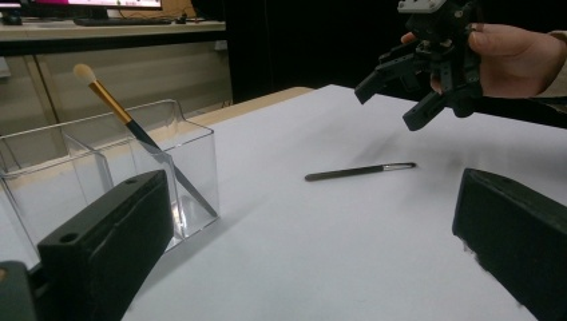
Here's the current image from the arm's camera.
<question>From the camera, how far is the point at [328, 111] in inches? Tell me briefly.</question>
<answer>That's 21.9 inches.</answer>
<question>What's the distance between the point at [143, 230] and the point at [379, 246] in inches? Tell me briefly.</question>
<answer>About 8.4 inches, straight-line.</answer>
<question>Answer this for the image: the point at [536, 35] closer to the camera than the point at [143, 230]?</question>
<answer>No.</answer>
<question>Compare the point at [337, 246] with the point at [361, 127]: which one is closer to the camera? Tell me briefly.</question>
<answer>The point at [337, 246], it seems.</answer>
